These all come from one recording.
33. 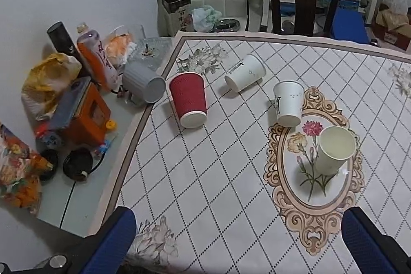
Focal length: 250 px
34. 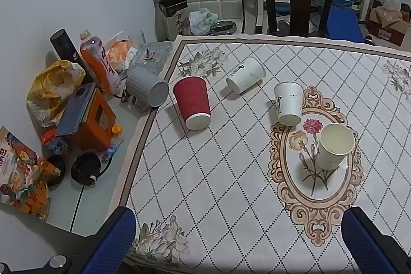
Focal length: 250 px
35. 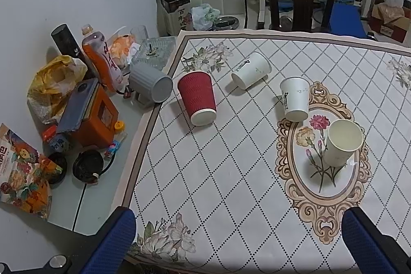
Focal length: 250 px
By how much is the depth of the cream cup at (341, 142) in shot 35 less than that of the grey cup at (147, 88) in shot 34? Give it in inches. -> 6.2 inches
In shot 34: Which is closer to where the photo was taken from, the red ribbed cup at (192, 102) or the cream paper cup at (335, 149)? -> the cream paper cup
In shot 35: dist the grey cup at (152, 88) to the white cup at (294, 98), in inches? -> about 13.3 inches
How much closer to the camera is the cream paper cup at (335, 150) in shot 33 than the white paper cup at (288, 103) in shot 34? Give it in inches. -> 5.1 inches
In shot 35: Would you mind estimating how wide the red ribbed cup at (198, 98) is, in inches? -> about 2.9 inches
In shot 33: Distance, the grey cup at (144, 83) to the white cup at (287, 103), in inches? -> about 13.5 inches
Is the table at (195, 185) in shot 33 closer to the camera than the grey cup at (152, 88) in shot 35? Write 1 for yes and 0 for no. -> 1
